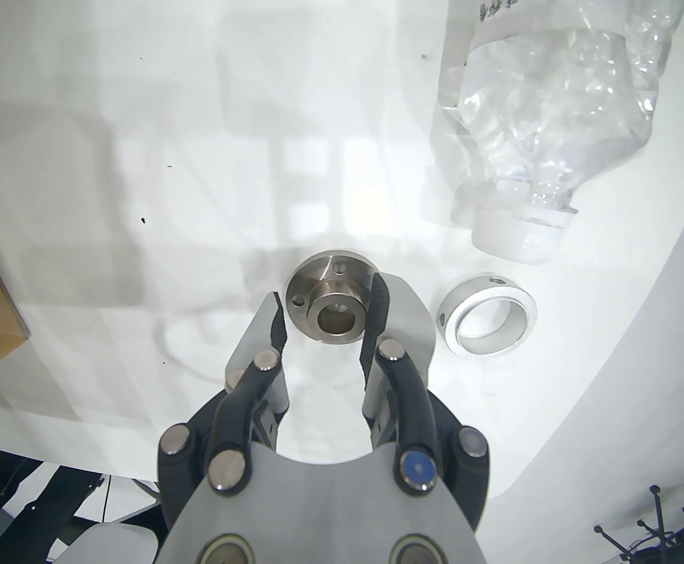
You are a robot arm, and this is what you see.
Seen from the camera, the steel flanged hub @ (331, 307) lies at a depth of 13.4 cm.
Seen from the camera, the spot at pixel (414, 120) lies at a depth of 11.0 cm.
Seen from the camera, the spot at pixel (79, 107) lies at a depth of 10.9 cm.
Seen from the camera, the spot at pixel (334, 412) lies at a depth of 19.8 cm.
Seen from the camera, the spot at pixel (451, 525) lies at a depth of 4.8 cm.
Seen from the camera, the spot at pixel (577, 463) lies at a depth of 130.9 cm.
